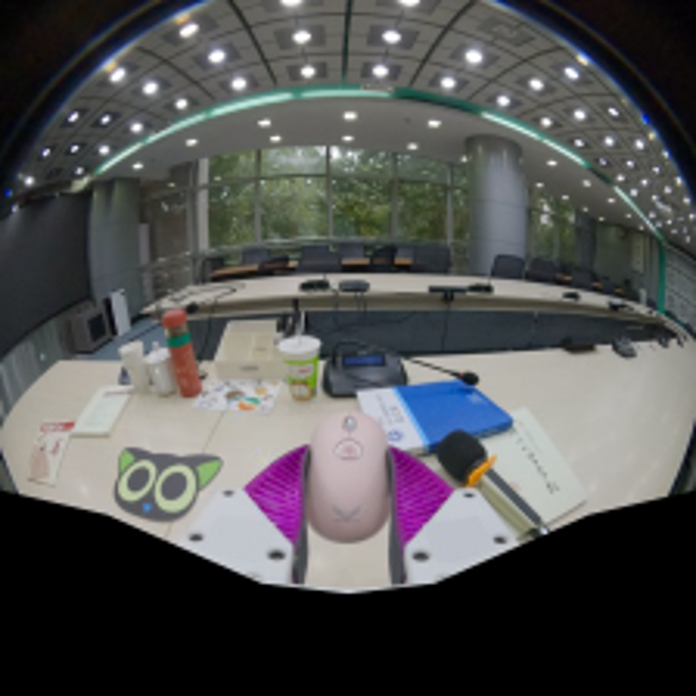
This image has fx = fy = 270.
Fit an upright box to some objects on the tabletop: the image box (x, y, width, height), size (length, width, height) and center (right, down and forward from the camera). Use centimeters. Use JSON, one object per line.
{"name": "black conference microphone", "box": [435, 429, 115, 109], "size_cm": [22.5, 9.4, 7.6], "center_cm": [21.6, 20.9, 30.6]}

